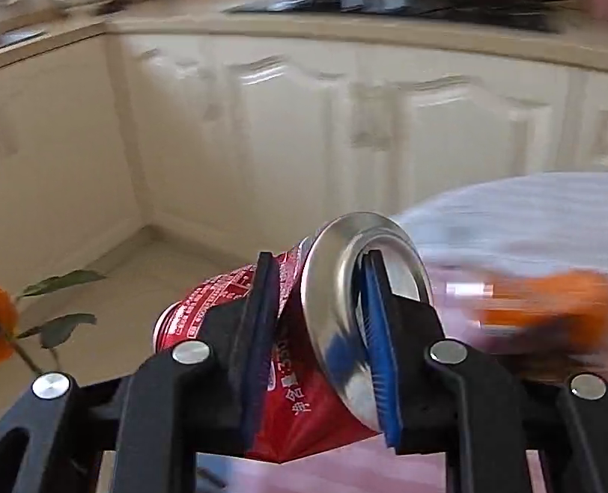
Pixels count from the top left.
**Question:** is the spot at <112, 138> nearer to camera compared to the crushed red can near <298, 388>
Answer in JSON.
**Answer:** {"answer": false}

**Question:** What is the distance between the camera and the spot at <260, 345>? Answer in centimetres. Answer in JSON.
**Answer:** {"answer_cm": 9.1}

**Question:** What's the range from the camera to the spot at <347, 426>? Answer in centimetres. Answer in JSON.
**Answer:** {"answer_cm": 11.4}

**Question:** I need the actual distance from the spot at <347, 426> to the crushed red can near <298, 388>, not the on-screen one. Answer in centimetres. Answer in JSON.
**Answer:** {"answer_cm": 1.7}

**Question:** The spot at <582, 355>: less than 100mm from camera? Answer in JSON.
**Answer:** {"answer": false}

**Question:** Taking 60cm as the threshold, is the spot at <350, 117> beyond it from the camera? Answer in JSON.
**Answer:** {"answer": true}

